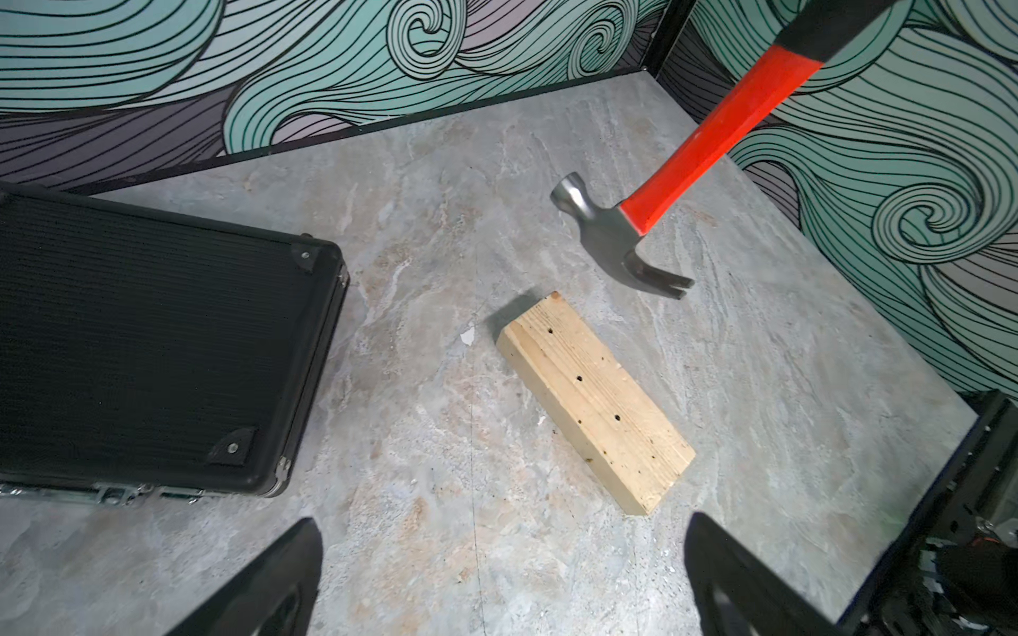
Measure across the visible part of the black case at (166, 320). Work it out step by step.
True size ≈ 22.3 cm
Endpoints: (152, 495), (176, 213)
Apparent size = √((176 − 152)² + (495 − 213)²) = 283 px
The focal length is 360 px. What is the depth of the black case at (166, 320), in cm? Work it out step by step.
Depth = focal length × true size / apparent size = 360 × 22.3 / 283 = 28.4 cm
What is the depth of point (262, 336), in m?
0.29
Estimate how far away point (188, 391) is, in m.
0.27
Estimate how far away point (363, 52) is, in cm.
45.4
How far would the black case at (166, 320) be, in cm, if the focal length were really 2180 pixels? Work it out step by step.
Depth = focal length × true size / apparent size = 2180 × 22.3 / 283 = 171.8 cm
